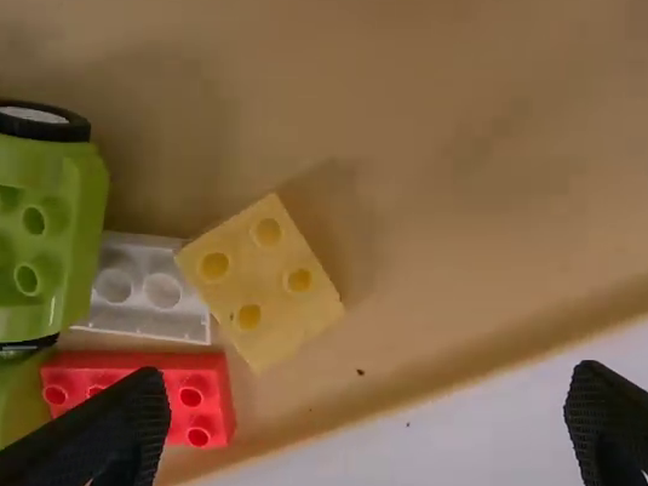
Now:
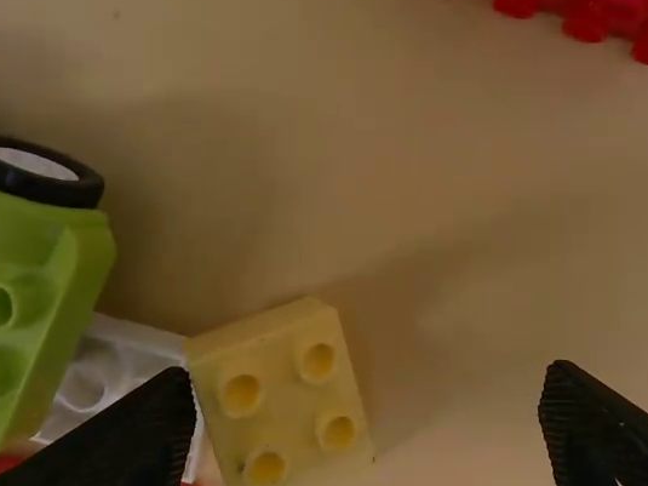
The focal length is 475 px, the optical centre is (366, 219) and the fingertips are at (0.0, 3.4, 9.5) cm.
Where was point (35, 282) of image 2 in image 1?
[56, 201]
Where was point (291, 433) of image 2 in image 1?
[262, 287]
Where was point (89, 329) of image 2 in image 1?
[107, 242]
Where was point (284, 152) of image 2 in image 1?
[228, 80]
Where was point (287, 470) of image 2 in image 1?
[264, 312]
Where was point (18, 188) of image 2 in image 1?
[24, 132]
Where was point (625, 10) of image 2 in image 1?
out of view
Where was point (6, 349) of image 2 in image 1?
[48, 253]
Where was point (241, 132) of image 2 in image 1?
[191, 69]
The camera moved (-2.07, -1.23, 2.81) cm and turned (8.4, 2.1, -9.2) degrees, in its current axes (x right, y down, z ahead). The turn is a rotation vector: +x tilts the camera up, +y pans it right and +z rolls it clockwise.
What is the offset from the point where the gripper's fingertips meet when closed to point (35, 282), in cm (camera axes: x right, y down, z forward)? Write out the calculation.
Match in image 1: (56, 201)
Lens distortion: small
Corrected for the turn = (56, 201) rotated by (-8.4, -2.1, 9.2) degrees = (33, 219)
Parallax in y = 219 - 282 = -63 px
Pixels from centre = 219 - 219 = 0 px
Depth = (focal length * move down - pixels from centre * move ahead) / parallax = (475 * (-1.23) - 0 * 2.81) / (-63) = (-584.25 - 0) / (-63) = -584.25 / (-63) = 9.3 cm
Right of the camera: about -6.6 cm
Down from the camera: about 1.3 cm
Offset = (right, down, depth) - fingertips = (-6.6, 1.3, 9.3) - (0.0, 3.4, 9.5) = (-6.6, -2.1, -0.2) cm
Is that point where the fingertips would close? no
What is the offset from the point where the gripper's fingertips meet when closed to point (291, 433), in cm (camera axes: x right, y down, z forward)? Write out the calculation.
Match in image 1: (262, 287)
Lens distortion: small
Corrected for the turn = (262, 287) rotated by (-8.4, -2.1, 9.2) degrees = (225, 341)
Parallax in y = 341 - 433 = -92 px
Pixels from centre = 341 - 219 = 122 px
Depth = (focal length * move down - pixels from centre * move ahead) / parallax = (475 * (-1.23) - 122 * 2.81) / (-92) = (-584.25 - 342.82) / (-92) = -927.07 / (-92) = 10.1 cm
Right of the camera = (x - centre x) * depth / focal length = (291 - 366) * 10.1 / 475 = -1.6 cm
Down from the camera = (y - centre y) * depth / focal length = (433 - 219) * 10.1 / 475 = 4.6 cm
Offset = (right, down, depth) - fingertips = (-1.6, 4.6, 10.1) - (0.0, 3.4, 9.5) = (-1.6, 1.2, 0.6) cm
Is that point where the fingertips would close? maybe
